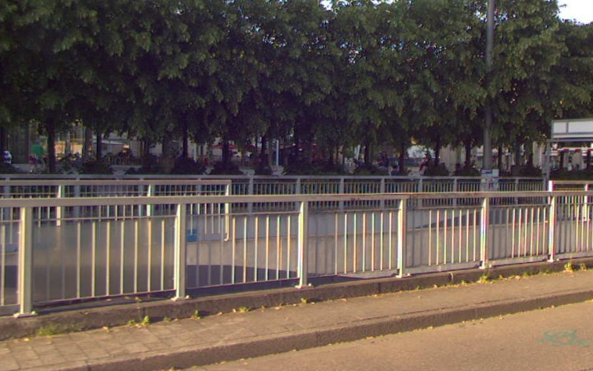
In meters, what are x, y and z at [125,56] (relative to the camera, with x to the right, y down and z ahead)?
(-4.52, -3.28, 16.56)

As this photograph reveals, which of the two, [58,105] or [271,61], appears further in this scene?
[271,61]

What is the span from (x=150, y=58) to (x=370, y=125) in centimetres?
722

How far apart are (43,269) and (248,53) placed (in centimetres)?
1090

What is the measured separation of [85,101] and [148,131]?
1.89 metres

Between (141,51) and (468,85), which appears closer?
(141,51)

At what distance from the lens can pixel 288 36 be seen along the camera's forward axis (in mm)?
18891

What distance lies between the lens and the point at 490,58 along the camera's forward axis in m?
21.5

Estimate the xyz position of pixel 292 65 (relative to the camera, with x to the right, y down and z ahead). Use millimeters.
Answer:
(-142, -3520, 19377)

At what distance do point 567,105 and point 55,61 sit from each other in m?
16.9

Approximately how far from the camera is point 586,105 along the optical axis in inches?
902

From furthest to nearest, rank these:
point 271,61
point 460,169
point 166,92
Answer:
point 460,169 > point 271,61 > point 166,92

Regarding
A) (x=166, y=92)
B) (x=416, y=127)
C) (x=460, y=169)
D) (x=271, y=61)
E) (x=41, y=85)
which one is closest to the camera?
(x=41, y=85)

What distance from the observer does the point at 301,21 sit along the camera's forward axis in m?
19.9

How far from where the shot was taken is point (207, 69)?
683 inches

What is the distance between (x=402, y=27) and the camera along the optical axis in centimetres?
2038

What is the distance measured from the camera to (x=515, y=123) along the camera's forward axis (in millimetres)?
21994

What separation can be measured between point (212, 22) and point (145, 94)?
2.98 metres

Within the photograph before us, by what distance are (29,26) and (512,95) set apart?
50.3 feet

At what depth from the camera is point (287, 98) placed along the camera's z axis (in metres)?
19.9

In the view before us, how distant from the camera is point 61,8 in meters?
16.1

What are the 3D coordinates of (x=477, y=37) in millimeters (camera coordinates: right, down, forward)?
(6265, -4938, 22154)

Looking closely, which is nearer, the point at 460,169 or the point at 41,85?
the point at 41,85
